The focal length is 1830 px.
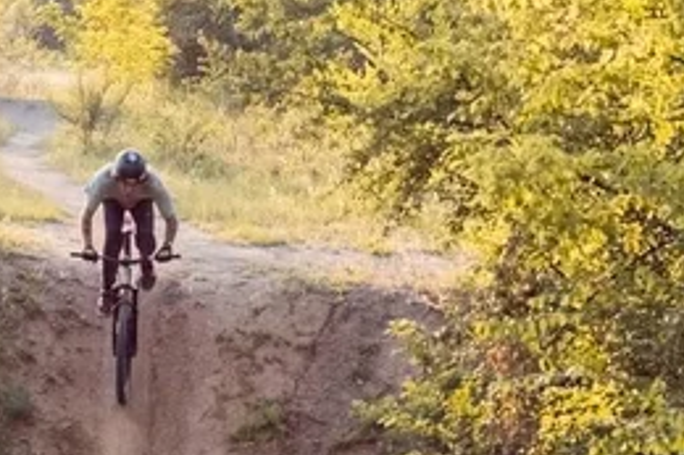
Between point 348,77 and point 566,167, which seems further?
point 348,77

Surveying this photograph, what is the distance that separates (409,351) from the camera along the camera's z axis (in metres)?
14.9

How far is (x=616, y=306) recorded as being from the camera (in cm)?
1050

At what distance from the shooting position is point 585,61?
1046cm

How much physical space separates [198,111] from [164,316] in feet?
41.0

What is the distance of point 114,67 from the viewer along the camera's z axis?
28610 mm

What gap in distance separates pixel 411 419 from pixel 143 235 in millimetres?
2846

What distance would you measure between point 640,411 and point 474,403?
9.63 ft

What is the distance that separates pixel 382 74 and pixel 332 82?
0.97 metres

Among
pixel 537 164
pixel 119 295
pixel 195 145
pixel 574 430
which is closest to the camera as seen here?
pixel 537 164

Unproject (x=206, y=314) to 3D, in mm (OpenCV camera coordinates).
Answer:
(-1297, 833, 17550)

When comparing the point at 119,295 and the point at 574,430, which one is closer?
the point at 574,430

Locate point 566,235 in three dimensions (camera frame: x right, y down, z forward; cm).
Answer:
(107, 4, 888)

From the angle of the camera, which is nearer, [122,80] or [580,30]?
[580,30]

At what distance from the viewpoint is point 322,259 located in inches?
751

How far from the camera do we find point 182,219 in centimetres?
2132

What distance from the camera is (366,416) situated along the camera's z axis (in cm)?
1436

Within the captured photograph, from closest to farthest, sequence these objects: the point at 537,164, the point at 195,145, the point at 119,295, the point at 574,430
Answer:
the point at 537,164 < the point at 574,430 < the point at 119,295 < the point at 195,145

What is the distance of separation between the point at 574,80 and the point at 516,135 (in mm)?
476

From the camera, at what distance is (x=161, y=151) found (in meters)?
26.5

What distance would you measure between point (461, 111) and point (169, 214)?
9.68 ft

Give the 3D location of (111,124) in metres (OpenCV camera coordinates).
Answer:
(-3.55, -1.59, 28.18)

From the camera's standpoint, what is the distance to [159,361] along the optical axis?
17.3m
